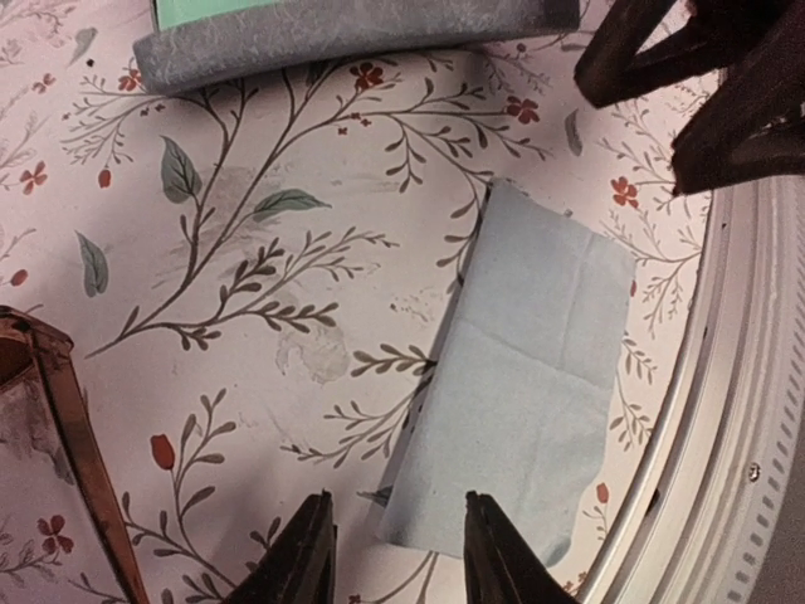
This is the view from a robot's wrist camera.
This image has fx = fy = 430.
The separation between the fingertips and the pale blue cloth @ (512, 422) measures 61 mm.
